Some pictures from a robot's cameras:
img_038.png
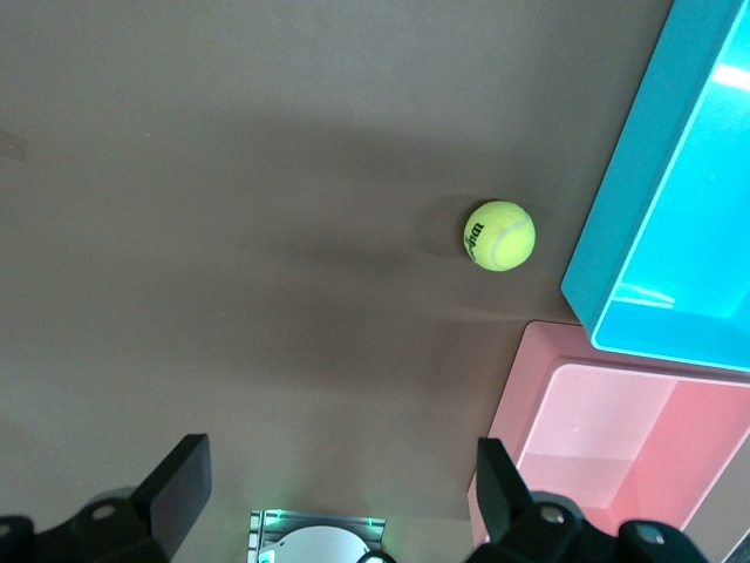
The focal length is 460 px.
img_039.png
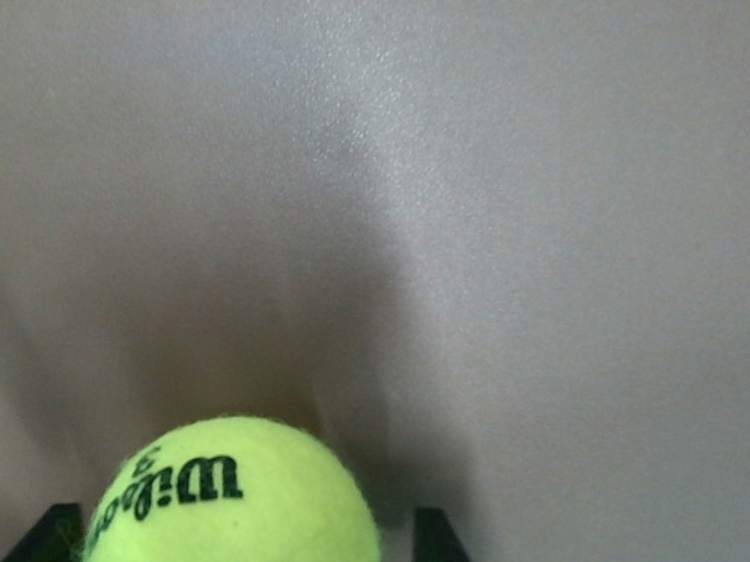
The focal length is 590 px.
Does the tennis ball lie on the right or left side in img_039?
left

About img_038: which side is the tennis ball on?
right

